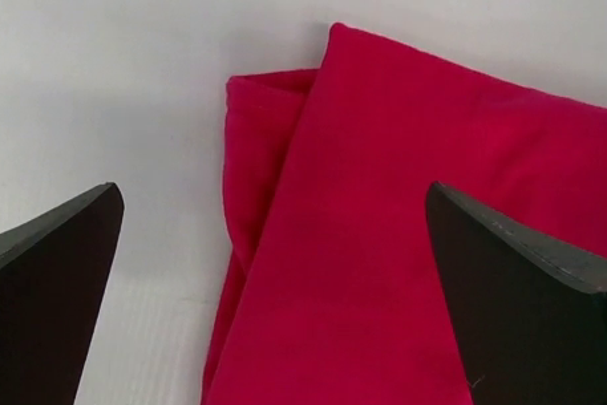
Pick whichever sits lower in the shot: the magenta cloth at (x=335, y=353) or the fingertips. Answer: the magenta cloth at (x=335, y=353)
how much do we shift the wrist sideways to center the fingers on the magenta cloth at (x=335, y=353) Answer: right: 26 millimetres
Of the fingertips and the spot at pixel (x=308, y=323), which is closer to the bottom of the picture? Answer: the spot at pixel (x=308, y=323)
